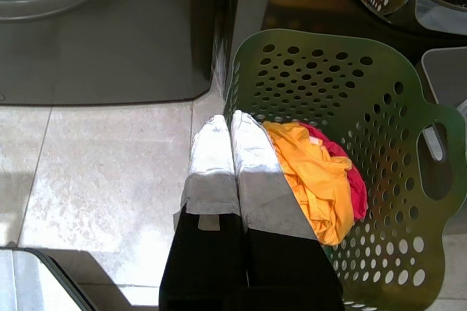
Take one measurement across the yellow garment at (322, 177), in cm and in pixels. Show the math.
True size ≈ 20.0 cm
Edges: (294, 122), (349, 230)
Size in the image = √((349 − 294)² + (230 − 122)²) = 121 px
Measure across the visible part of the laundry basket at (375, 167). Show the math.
True size ≈ 37.8 cm
Edges: (289, 30), (443, 275)
Size in the image = √((443 − 289)² + (275 − 30)²) = 289 px
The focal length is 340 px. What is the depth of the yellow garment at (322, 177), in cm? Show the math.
Distance = focal length × true size / size in the image = 340 × 20.0 / 121 = 56.2 cm
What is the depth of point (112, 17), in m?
0.55
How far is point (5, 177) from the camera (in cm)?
72.5
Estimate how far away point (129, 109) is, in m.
0.80
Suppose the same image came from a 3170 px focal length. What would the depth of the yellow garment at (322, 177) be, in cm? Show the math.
Distance = focal length × true size / size in the image = 3170 × 20.0 / 121 = 524.0 cm
